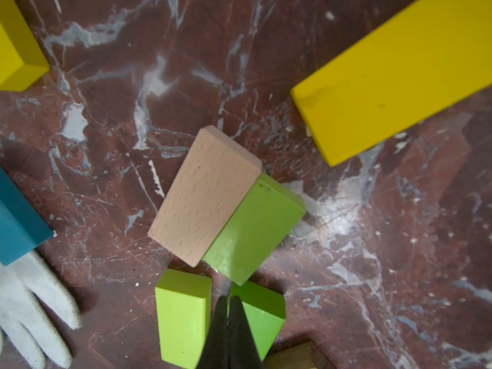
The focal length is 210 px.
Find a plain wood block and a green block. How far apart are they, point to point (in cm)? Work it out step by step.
Plain wood block: at (219, 173), depth ≈ 8.6 cm
Green block: at (270, 210), depth ≈ 8.8 cm
Offset across the image ≈ 2.6 cm
Depth offset = 8.8 - 8.6 = 0.2 cm
Distance = √(offset across the image² + depth offset²) = √(2.6² + 0.2²) = 2.6 cm
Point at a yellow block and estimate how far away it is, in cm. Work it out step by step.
Pixel: (448, 46)
Opposite edges: (394, 17), (442, 109)
Apparent size = √((442 - 394)² + (109 - 17)²) = 104 px
Real size ≈ 3.0 cm
Depth = focal length · real size / apparent size = 210 · 3.0 / 104 = 6.1 cm
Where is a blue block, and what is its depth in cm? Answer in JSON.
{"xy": [5, 224], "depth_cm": 12.4}
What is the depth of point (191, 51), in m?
0.086
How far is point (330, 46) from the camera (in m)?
0.076
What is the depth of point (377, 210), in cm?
9.2
